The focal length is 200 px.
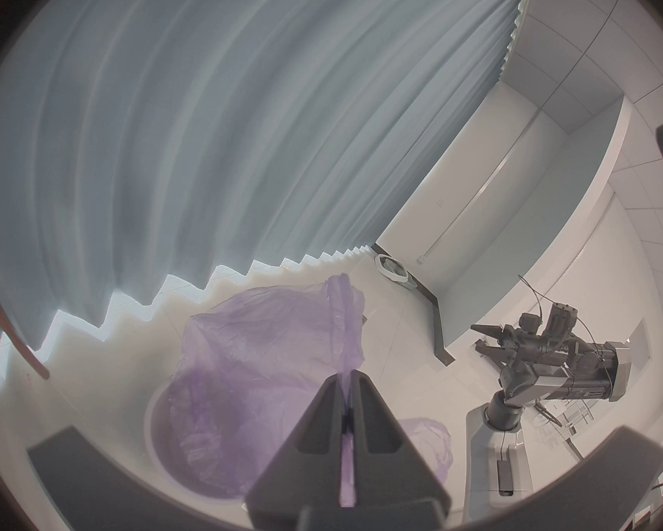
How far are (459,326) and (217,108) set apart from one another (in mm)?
1719

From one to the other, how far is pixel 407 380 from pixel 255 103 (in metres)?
1.229

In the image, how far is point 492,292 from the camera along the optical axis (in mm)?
1183

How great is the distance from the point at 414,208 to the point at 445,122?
97.1 cm

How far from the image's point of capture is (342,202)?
102.5 cm

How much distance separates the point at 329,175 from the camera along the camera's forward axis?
76.3 centimetres

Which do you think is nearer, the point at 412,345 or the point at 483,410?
the point at 483,410

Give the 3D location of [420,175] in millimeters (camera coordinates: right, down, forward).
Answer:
(824, -849, 1675)

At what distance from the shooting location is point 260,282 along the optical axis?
2.851 feet

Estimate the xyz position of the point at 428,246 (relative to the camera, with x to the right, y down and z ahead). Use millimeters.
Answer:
(1079, -211, 2063)

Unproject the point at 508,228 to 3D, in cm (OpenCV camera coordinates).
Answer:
(181.4, -39.6, 159.4)

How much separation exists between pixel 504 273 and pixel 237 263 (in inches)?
68.09

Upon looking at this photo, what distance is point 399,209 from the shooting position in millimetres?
2032

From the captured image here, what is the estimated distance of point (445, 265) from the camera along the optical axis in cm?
204.6

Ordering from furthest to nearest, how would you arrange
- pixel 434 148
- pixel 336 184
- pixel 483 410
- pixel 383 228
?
pixel 383 228 → pixel 434 148 → pixel 336 184 → pixel 483 410

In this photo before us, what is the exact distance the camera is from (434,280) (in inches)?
83.72

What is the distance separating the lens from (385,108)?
657 mm

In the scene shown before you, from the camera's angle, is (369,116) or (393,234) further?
(393,234)

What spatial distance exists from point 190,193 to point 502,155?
8.660ft

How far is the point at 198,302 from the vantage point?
2.008ft

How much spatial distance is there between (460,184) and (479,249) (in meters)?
0.729

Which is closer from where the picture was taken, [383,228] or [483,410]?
[483,410]

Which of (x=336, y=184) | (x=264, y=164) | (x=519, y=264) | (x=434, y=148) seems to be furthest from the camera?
(x=434, y=148)
